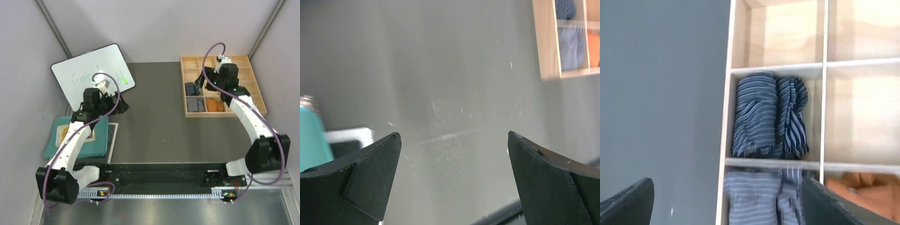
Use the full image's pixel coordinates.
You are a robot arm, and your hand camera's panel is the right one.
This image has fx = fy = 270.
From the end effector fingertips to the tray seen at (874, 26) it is 0.30 m.
